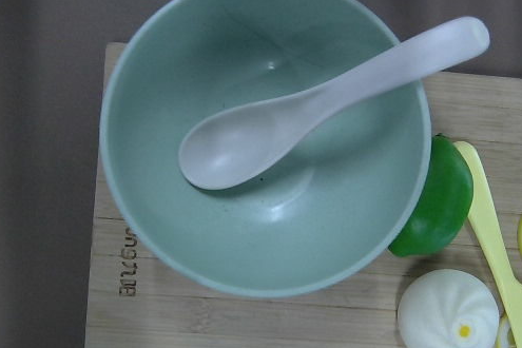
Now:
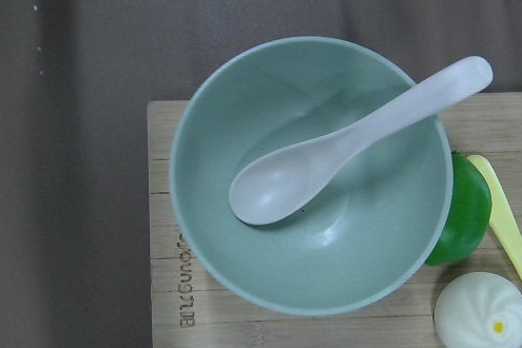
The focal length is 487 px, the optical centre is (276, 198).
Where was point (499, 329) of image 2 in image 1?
[465, 333]
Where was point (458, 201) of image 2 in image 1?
[436, 188]
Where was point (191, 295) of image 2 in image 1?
[134, 262]
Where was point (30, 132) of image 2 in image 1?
out of view
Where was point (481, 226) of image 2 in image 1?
[458, 218]
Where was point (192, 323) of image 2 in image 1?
[133, 292]
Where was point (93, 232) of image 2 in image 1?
[34, 182]
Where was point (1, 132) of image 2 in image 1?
out of view
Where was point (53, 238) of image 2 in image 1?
out of view
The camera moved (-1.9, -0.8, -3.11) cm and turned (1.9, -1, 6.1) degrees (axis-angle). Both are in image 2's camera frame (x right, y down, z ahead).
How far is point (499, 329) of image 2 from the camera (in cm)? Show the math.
Same point in image 1: (465, 333)
Lens distortion: small
Without the rotation = (465, 333) rotated by (-1.9, 1, -6.1) degrees = (491, 330)
Shift in x = 491 - 499 = -8 px, too small to triangulate
Estimated depth: about 30.2 cm
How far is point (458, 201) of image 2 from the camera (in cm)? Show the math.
Same point in image 1: (436, 188)
Lens distortion: small
Without the rotation = (436, 188) rotated by (-1.9, 1, -6.1) degrees = (444, 187)
Shift in x = 444 - 458 = -14 px
Pixels from centre = 444 - 276 = 168 px
Depth = (focal length * move right - pixels from centre * move ahead) / shift = (487 * (-1.9) - 168 * (-3.11)) / (-14) = (-925.3 - (-522.48)) / (-14) = -402.82 / (-14) = 28.8 cm
